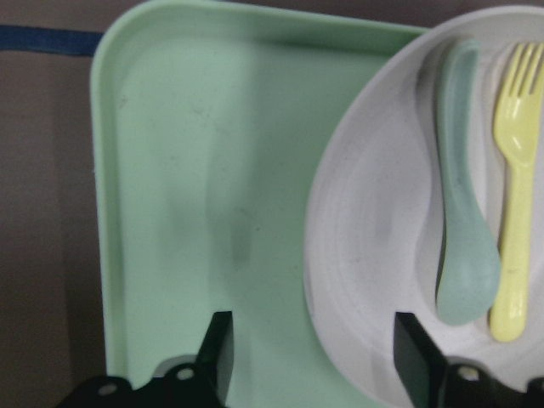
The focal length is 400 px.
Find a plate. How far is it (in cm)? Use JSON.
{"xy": [375, 220], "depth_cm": 19.0}
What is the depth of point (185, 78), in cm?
15.3
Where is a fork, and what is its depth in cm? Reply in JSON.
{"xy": [516, 123], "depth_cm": 19.0}
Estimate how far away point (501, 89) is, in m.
0.187
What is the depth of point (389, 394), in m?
0.212
